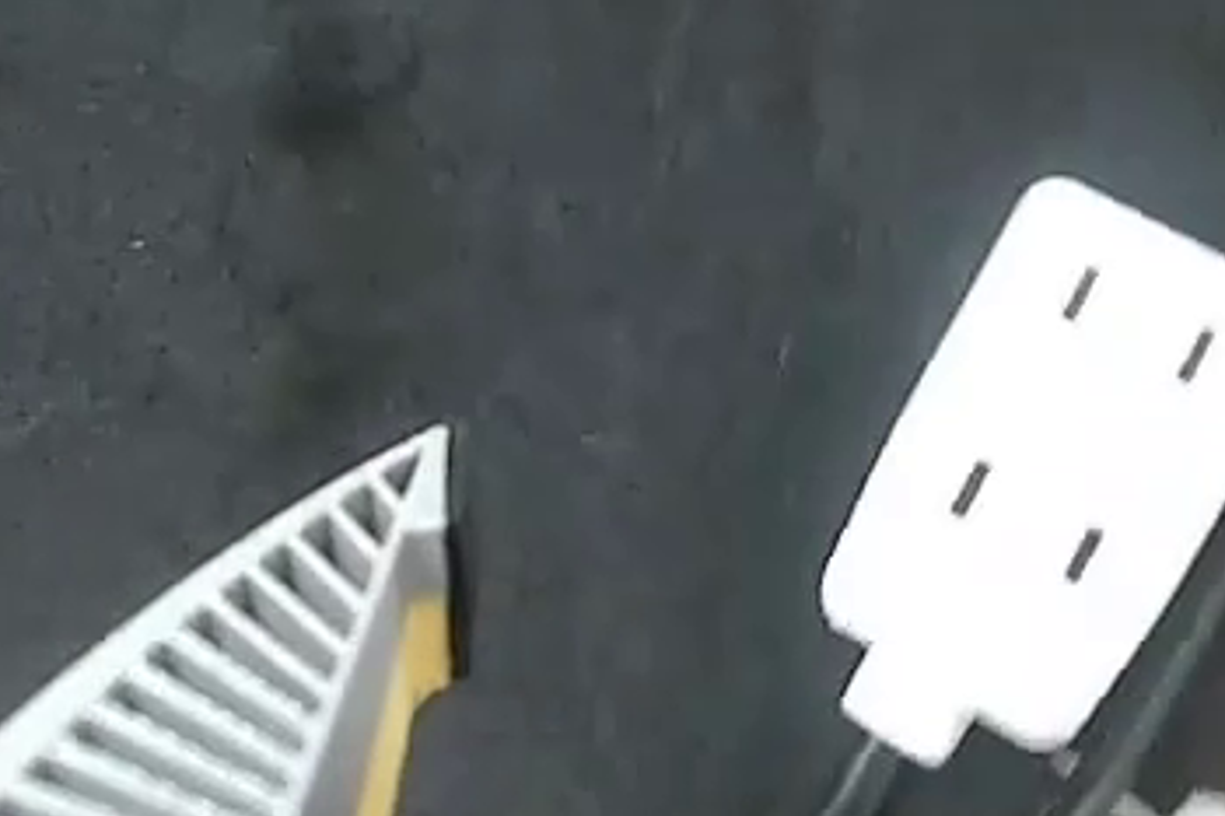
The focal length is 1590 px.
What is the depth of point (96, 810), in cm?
8.7
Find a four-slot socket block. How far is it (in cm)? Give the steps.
Position in the image: (1069, 464)
Edges: (900, 754), (1188, 237)
Span in the image = √((1188 − 900)² + (754 − 237)²) = 592 px
Real span ≈ 6.0 cm
Distance from the camera = focal length × real span / span in the image = 1590 × 6.0 / 592 = 16.1 cm
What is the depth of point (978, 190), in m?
0.18
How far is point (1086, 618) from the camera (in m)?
0.15
